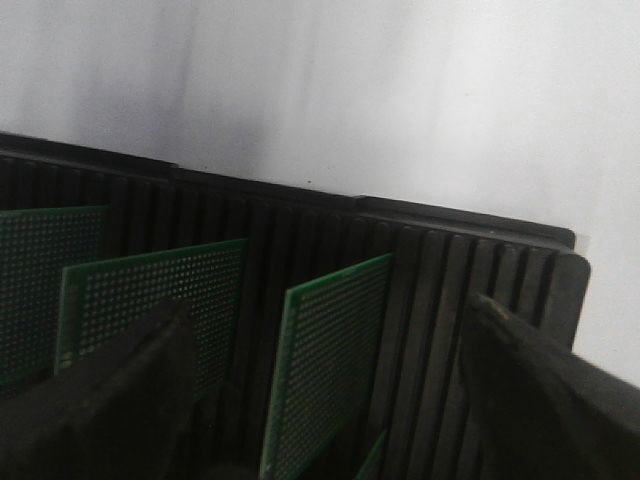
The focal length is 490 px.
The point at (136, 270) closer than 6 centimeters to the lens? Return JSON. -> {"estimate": false}
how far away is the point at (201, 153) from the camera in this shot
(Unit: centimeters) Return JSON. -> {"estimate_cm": 22.6}
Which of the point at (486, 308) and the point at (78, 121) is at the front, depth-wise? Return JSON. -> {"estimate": "point at (486, 308)"}
